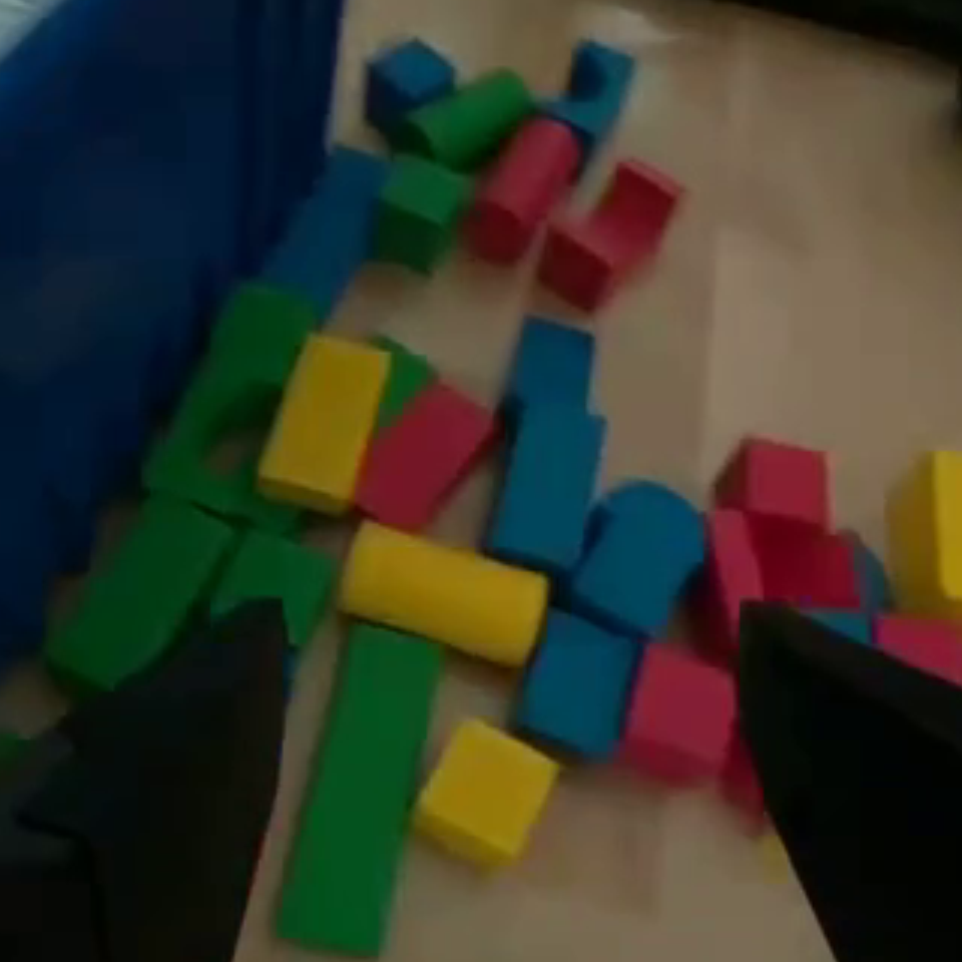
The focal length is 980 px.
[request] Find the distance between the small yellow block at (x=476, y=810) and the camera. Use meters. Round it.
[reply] The depth of the small yellow block at (x=476, y=810) is 0.26 m.
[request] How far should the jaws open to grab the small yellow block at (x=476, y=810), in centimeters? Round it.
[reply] The real-world width of the small yellow block at (x=476, y=810) is close to 3 cm.
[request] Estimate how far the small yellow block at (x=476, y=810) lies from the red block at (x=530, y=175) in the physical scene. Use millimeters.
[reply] The distance separating the red block at (x=530, y=175) and the small yellow block at (x=476, y=810) is roughly 253 mm.
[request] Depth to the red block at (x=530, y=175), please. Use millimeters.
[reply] In this image, the depth of the red block at (x=530, y=175) is roughly 397 mm.
